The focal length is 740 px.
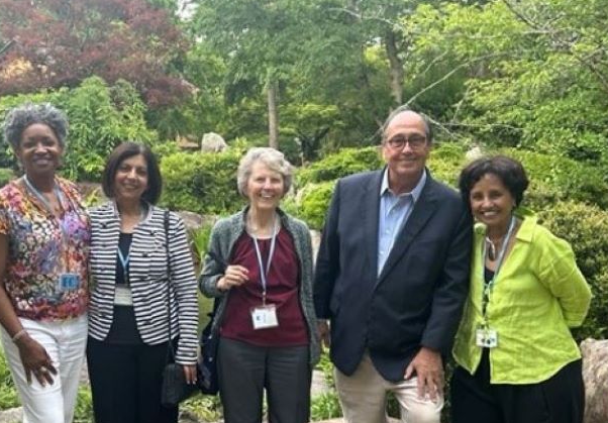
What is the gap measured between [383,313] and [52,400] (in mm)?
1281

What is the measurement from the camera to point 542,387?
2.68 metres

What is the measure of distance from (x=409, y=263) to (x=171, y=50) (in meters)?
14.2

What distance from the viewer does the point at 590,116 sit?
6.56m

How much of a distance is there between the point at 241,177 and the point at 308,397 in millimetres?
931

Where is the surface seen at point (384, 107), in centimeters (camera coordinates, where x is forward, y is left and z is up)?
(1631, -171, 223)

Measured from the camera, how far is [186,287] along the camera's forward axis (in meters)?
2.90

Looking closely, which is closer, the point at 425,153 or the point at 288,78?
the point at 425,153

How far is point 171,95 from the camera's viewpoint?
1521cm

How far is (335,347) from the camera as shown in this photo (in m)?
2.91

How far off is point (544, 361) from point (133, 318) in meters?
1.52

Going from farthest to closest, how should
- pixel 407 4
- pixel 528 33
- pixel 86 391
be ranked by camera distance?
1. pixel 407 4
2. pixel 528 33
3. pixel 86 391

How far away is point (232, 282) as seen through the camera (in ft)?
9.16

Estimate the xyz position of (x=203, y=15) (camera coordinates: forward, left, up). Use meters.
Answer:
(17.26, 2.34, 4.53)

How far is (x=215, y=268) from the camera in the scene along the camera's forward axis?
114 inches

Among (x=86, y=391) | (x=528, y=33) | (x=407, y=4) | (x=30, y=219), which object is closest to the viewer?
(x=30, y=219)

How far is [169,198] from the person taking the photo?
37.7 ft

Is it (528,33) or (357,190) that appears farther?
(528,33)

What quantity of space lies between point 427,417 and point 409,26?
544cm

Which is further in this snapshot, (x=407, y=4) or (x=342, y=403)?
(x=407, y=4)

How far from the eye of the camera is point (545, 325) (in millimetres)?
2713

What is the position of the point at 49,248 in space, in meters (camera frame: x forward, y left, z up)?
(2.64, 0.94, -0.14)

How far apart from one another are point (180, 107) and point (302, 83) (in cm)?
289
